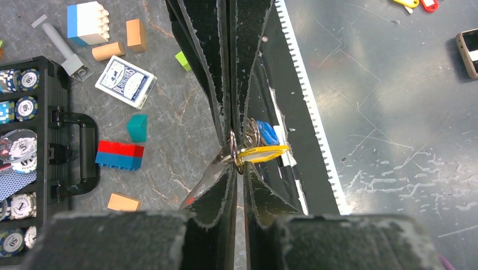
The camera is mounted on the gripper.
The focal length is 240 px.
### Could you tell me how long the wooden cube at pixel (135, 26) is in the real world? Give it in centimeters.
about 5.7 cm

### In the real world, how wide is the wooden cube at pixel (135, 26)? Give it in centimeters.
about 3.2 cm

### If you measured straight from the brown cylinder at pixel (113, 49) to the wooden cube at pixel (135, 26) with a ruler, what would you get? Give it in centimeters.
about 5.6 cm

